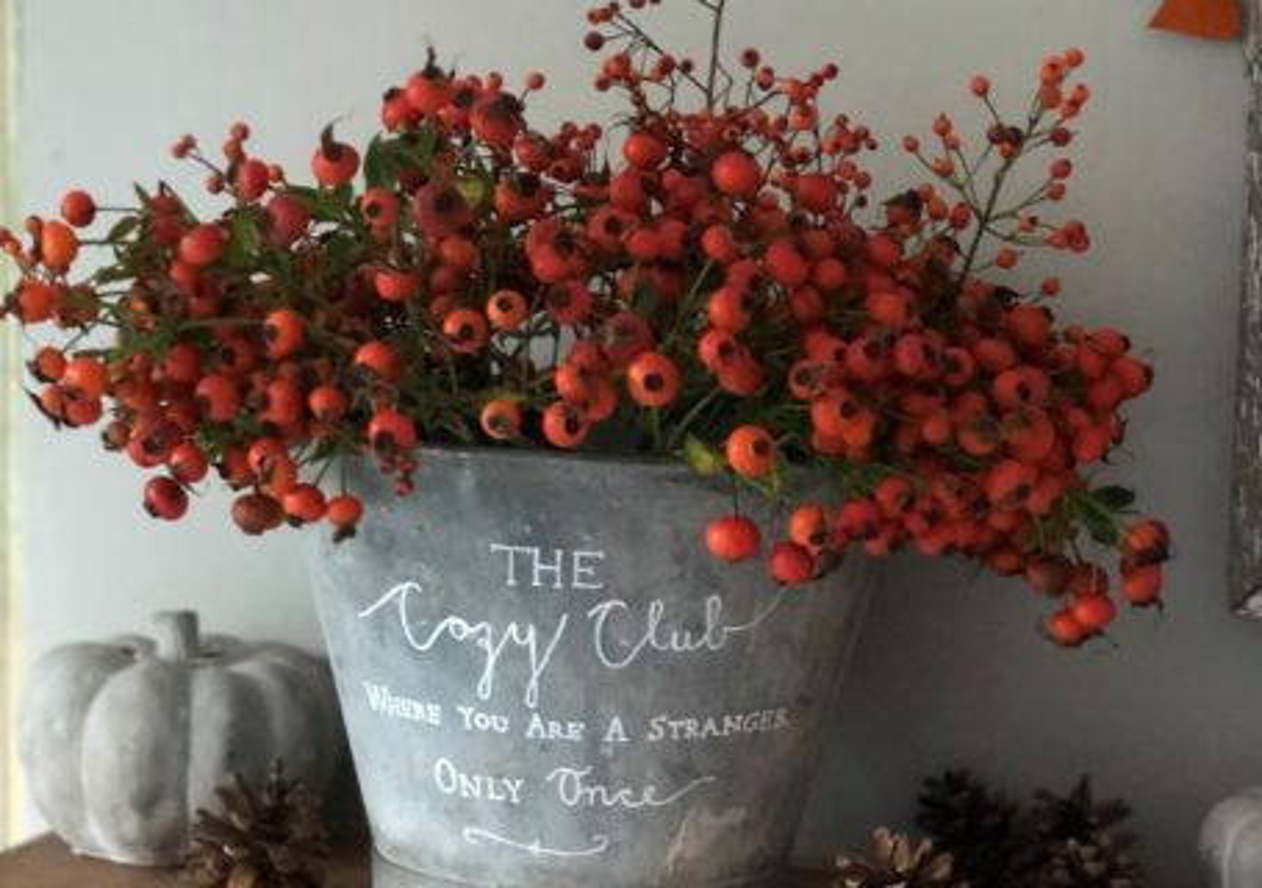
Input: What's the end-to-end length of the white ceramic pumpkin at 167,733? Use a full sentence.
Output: At full length, the white ceramic pumpkin at 167,733 measures close to 11.8 cm.
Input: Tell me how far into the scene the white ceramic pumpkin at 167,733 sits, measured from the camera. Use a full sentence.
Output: The camera sees the white ceramic pumpkin at 167,733 at a depth of 85.6 cm.
